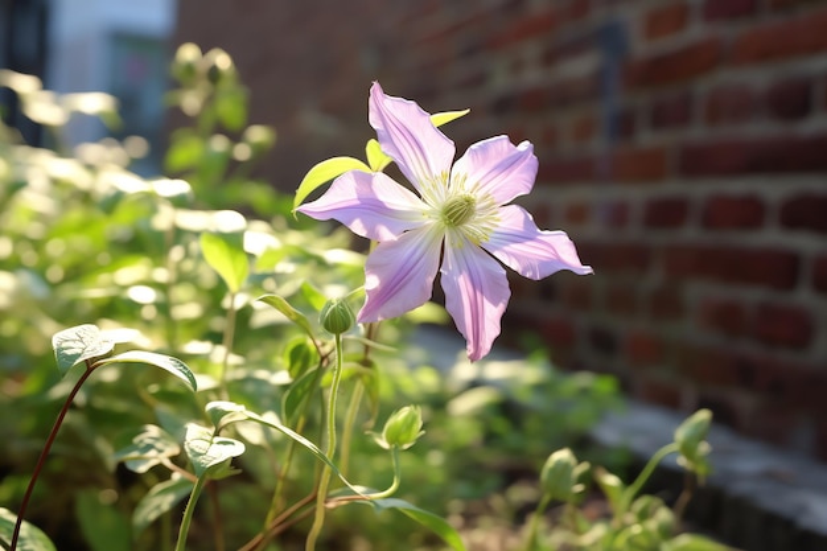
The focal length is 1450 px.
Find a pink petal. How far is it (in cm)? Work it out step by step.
Position in the image: (369, 205)
Endpoints: (301, 205), (422, 213)
Apparent span = √((422 − 301)² + (213 − 205)²) = 121 px
True span ≈ 4.3 cm
Depth = focal length × true span / apparent span = 1450 × 4.3 / 121 = 51.5 cm
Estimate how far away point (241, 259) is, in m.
0.612
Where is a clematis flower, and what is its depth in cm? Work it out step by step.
Position in the image: (443, 223)
Endpoints: (369, 118), (509, 290)
Apparent span = √((509 − 369)² + (290 − 118)²) = 222 px
True span ≈ 8.2 cm
Depth = focal length × true span / apparent span = 1450 × 8.2 / 222 = 53.6 cm
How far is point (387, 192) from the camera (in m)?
0.526
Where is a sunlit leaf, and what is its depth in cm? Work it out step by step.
Position in the image: (156, 362)
Endpoints: (98, 361), (194, 375)
Apparent span = √((194 − 98)² + (375 − 361)²) = 97 px
True span ≈ 3.2 cm
Depth = focal length × true span / apparent span = 1450 × 3.2 / 97 = 47.8 cm
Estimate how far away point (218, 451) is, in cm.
48.1
